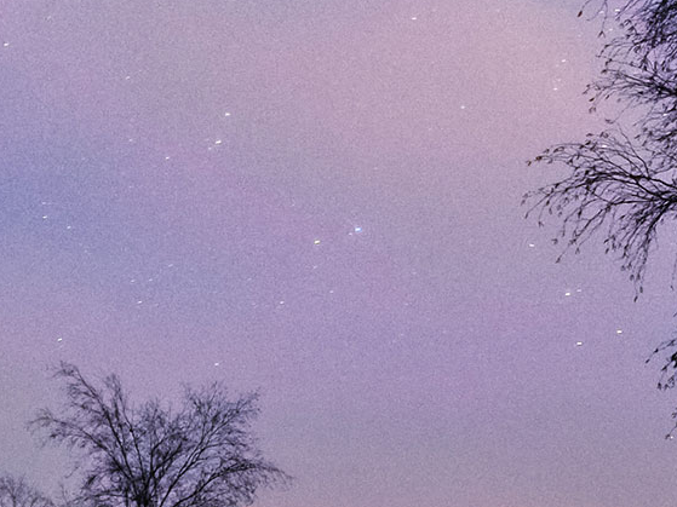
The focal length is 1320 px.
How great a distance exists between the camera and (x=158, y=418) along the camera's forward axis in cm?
4380

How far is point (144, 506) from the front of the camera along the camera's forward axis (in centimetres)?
4295

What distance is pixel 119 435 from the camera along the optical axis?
43.3m

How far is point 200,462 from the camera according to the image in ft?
143
